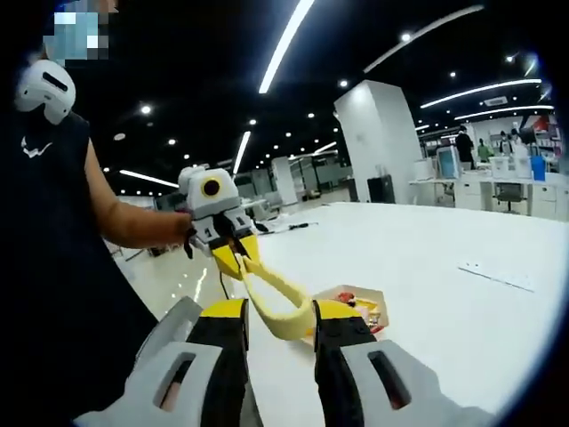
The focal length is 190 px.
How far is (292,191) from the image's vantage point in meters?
5.844

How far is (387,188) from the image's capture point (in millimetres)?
2501

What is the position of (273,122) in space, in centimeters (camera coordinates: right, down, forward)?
(-18.7, -226.9, 409.5)

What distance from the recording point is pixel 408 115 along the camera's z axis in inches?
95.10

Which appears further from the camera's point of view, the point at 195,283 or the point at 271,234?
the point at 195,283

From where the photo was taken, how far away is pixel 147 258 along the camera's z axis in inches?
191.37

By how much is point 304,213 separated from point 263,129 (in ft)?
11.500

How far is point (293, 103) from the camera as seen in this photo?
3.350m

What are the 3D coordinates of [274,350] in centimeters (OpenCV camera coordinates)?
(-1.4, 27.3, 31.7)

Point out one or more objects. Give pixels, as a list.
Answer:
- shallow cardboard food tray (357, 304)
- white table (444, 294)

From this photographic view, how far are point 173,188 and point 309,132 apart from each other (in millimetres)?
4760

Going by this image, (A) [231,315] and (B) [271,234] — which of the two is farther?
(B) [271,234]

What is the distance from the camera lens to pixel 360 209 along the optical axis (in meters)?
1.380

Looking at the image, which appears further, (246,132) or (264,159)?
(264,159)

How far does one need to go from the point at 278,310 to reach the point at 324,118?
16.142 ft

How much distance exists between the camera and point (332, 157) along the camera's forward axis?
18.209 feet

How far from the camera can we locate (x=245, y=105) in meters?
3.072

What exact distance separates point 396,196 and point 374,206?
5.176ft
